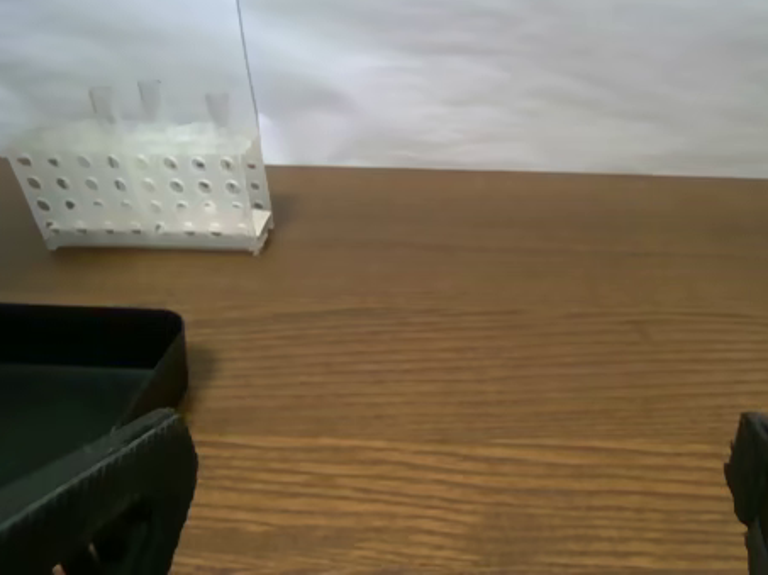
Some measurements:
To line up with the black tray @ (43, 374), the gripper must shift left.
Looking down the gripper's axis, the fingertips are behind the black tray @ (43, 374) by 16.2 centimetres.
